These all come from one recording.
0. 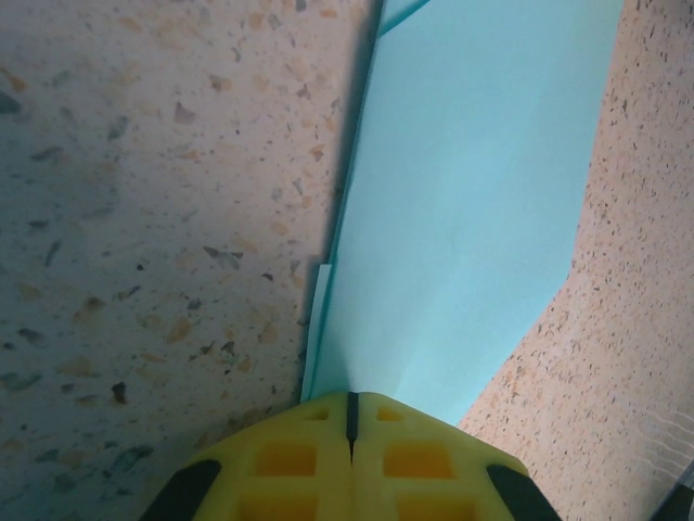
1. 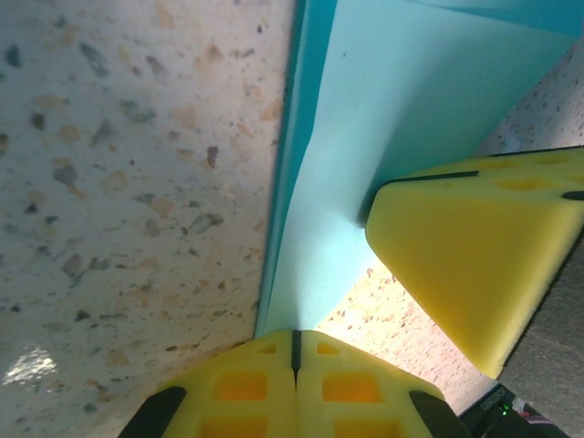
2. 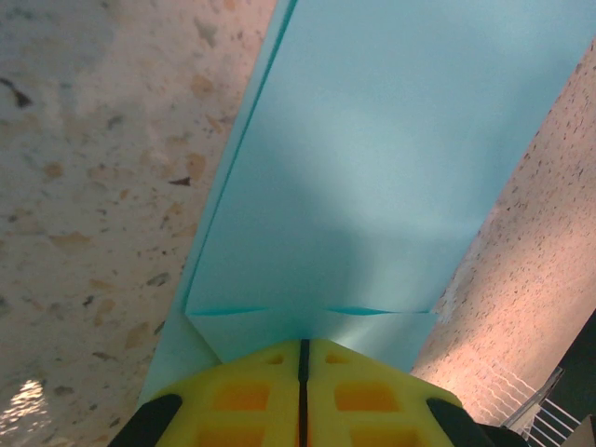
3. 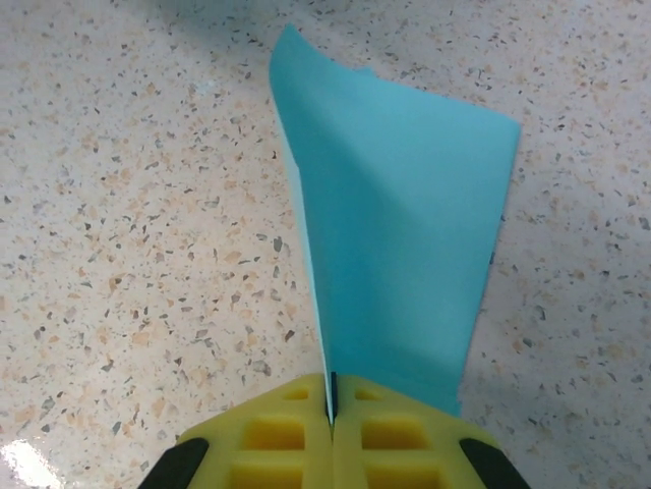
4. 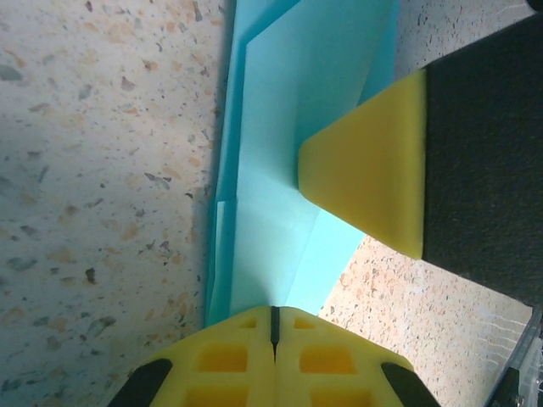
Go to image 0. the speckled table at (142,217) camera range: 61 mm
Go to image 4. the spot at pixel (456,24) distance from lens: 198 mm
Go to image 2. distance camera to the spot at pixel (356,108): 70 mm
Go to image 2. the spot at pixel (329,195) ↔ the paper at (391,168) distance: 19 mm
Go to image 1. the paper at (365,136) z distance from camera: 73 mm
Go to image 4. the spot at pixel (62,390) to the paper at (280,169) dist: 75 mm
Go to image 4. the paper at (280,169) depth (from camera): 99 mm
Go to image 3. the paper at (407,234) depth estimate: 129 mm
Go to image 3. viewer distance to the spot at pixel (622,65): 161 mm
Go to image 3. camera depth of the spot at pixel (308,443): 62 mm
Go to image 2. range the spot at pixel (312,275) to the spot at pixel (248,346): 22 mm
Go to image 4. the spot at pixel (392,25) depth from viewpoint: 144 mm
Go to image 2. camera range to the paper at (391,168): 86 mm
